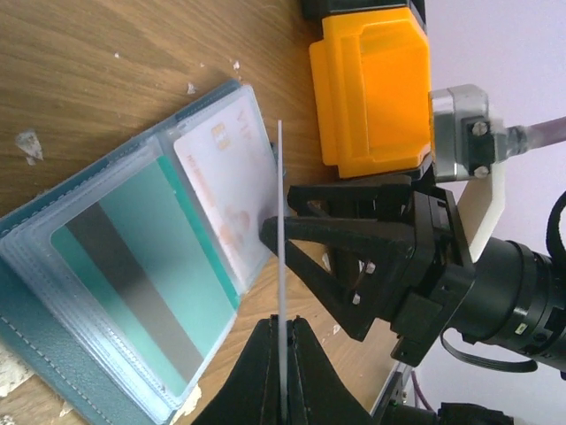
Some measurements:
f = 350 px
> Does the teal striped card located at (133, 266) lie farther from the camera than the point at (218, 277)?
no
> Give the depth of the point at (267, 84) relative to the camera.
23.3 centimeters
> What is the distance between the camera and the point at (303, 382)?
6.1 centimeters
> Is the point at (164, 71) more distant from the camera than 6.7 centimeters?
yes
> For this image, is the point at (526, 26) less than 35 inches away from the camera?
yes
